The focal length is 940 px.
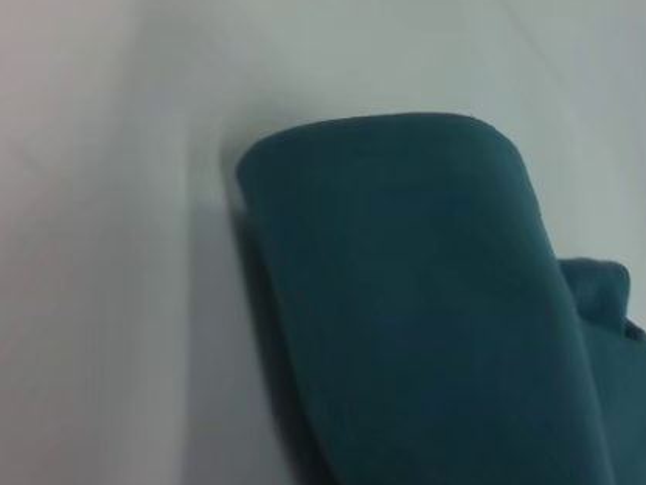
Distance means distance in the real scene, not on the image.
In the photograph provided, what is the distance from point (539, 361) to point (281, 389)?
65 millimetres

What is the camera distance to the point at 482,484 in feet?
0.709

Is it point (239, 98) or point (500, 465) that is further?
point (239, 98)

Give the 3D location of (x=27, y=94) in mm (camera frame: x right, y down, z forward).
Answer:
(-60, -30, 195)

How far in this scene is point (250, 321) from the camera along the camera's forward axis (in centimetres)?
23.8

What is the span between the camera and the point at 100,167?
0.207m

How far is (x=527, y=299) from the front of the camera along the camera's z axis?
0.739ft

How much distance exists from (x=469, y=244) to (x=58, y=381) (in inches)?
3.95

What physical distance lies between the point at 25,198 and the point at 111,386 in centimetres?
4.1

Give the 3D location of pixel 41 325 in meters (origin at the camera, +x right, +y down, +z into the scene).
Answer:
(-0.054, 0.016, 0.185)

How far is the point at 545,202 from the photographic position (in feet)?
1.493

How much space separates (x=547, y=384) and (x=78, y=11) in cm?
13.6

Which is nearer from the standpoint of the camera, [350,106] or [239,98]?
[239,98]

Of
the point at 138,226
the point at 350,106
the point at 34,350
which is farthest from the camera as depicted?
the point at 350,106

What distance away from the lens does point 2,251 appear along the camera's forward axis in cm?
18.1

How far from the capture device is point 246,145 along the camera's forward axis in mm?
253

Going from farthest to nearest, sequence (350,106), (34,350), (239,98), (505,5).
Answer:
(505,5) → (350,106) → (239,98) → (34,350)

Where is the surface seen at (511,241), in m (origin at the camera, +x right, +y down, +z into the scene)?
(0.046, 0.000, 0.230)

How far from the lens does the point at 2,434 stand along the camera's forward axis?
17.2 cm

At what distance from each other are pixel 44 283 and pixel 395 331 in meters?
0.081

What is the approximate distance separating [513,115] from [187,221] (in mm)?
261

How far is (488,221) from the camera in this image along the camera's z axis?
0.231 m

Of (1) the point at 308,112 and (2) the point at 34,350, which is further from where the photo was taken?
(1) the point at 308,112
